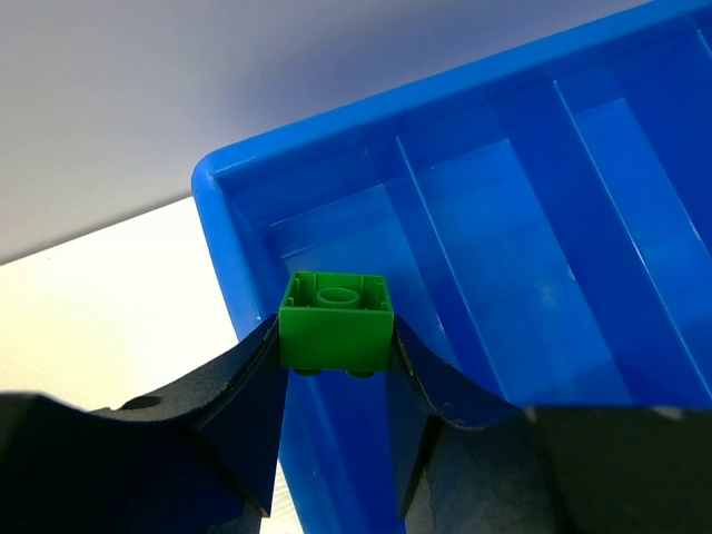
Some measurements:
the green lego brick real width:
3.1 cm
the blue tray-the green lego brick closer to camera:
the green lego brick
